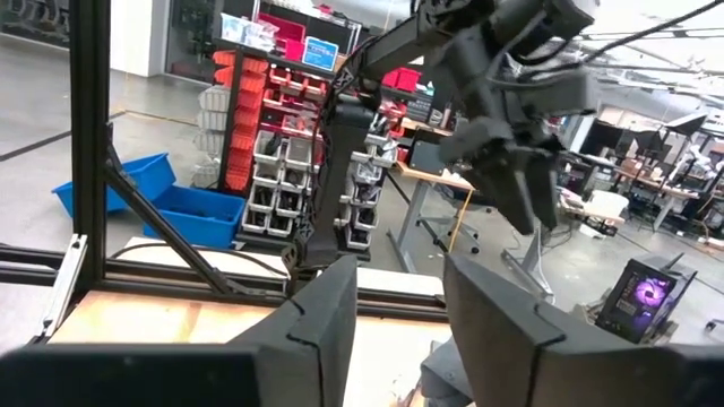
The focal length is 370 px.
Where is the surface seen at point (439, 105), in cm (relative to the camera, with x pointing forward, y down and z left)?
(503.9, -140.2, -106.6)

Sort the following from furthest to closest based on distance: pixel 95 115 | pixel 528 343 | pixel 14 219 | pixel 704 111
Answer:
pixel 704 111 → pixel 14 219 → pixel 95 115 → pixel 528 343

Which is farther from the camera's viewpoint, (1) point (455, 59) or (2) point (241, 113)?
(2) point (241, 113)

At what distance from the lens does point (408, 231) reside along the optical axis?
2.952 meters

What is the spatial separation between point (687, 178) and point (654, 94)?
1.306 metres

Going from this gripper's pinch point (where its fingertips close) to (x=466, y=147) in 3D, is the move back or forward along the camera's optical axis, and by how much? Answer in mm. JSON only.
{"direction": "forward", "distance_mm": 188}

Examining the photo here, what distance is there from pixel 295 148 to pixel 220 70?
89.0 cm

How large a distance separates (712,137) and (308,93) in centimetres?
600.8

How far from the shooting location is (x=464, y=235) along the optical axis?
3621mm

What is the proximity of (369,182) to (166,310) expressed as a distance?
73.44 inches

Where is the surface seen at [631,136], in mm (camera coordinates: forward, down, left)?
(5196, -1022, -3868)

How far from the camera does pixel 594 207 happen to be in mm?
2872

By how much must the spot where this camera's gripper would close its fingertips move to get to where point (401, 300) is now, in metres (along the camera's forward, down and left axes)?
(0.716, 0.191, -0.077)

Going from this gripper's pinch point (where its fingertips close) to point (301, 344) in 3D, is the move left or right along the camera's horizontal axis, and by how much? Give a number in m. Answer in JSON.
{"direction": "left", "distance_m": 0.020}

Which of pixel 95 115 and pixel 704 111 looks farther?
pixel 704 111

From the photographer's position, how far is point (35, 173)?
2.645 metres

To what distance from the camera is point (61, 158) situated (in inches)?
116.84

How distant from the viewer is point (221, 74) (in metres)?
2.617

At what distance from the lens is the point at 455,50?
0.363 metres

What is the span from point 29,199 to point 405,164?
8.003 ft

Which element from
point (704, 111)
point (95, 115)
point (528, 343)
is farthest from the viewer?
point (704, 111)

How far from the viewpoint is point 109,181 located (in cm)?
55.6

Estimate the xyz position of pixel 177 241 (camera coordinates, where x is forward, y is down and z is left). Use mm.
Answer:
(615, 57, 313)

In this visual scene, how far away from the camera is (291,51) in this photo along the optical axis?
213.3cm

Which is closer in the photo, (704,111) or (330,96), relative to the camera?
(330,96)

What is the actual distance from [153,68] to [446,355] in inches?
238.12

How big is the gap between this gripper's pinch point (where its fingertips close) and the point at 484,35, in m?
0.326
